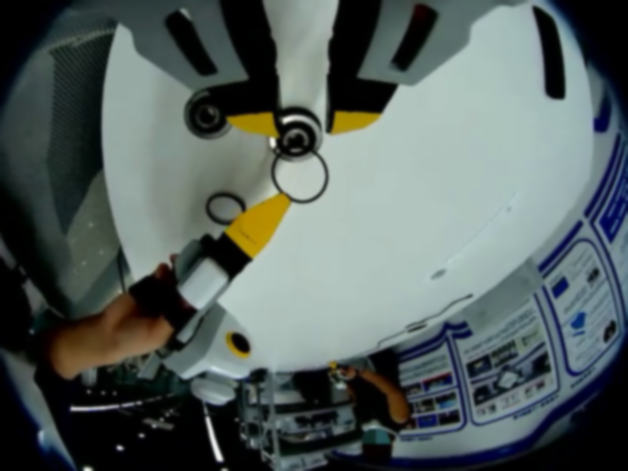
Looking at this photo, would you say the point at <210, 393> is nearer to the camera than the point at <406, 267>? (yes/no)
yes
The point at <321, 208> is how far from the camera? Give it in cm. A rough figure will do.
Looks like 24 centimetres.
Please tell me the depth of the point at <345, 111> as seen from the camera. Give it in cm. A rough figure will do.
The point at <345, 111> sits about 8 centimetres away.
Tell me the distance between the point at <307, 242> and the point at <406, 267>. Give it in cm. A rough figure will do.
20 centimetres or so.
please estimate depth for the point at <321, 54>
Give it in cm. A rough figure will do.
The point at <321, 54> sits about 12 centimetres away.
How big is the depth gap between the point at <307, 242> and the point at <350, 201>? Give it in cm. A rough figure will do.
It's 4 centimetres deeper.
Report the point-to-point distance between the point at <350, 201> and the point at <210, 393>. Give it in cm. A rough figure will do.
24 centimetres
